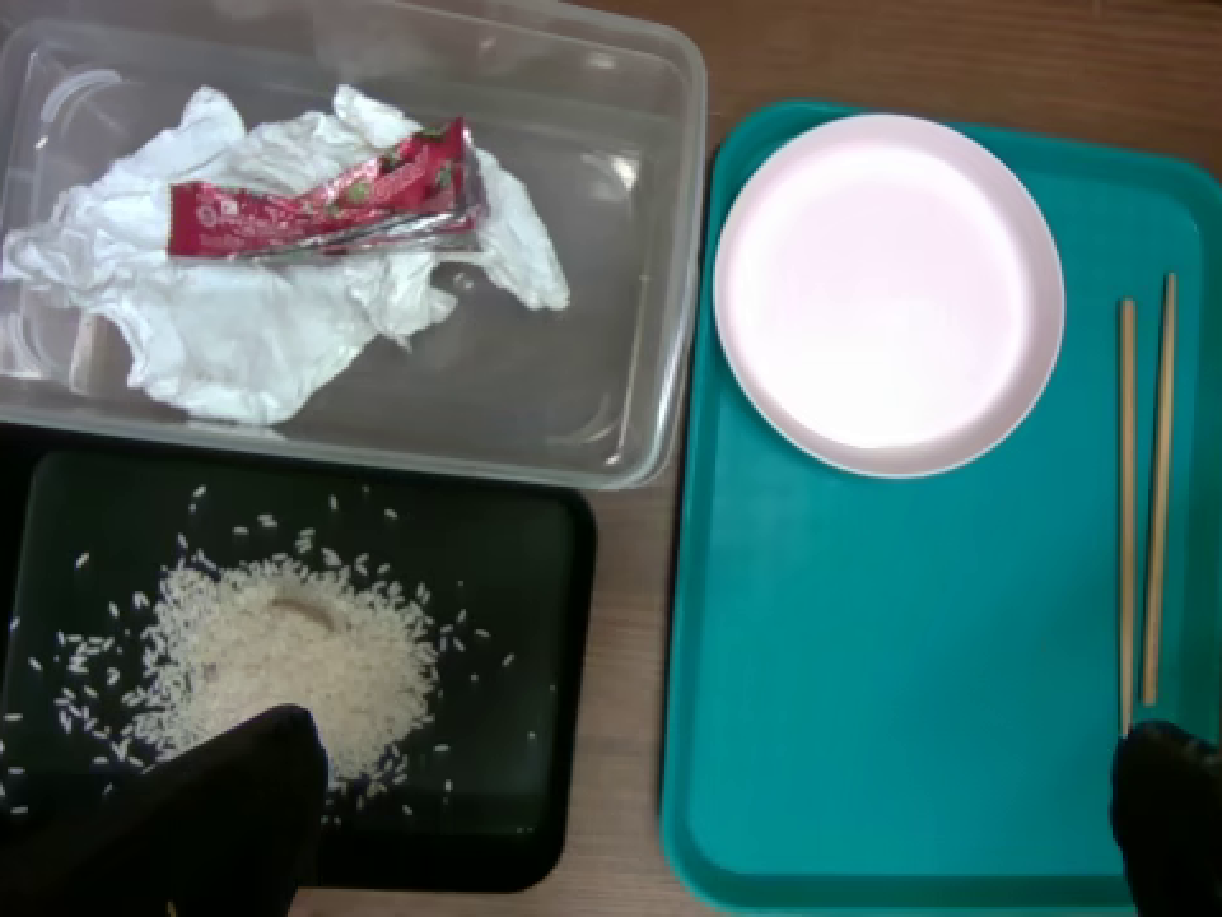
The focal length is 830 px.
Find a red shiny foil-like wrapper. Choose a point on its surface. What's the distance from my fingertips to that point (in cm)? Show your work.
Where the fingertips would meet: pixel (717, 754), depth ≈ 9.5 cm
Red shiny foil-like wrapper: pixel (406, 199), depth ≈ 36.2 cm
Ahead = object depth − fingertip depth = 36.2 − 9.5 = 26.7 cm
Right of the fingertips ≈ -14.0 cm
Down from the fingertips ≈ -14.9 cm
Distance = √(ahead² + right² + down²) = √(26.7² + (-14.0)² + (-14.9)²) = 33.6 cm
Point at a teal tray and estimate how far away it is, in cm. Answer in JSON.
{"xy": [892, 737], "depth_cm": 43.6}
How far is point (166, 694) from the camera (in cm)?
38.0
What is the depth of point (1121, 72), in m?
0.473
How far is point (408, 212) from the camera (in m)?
0.361
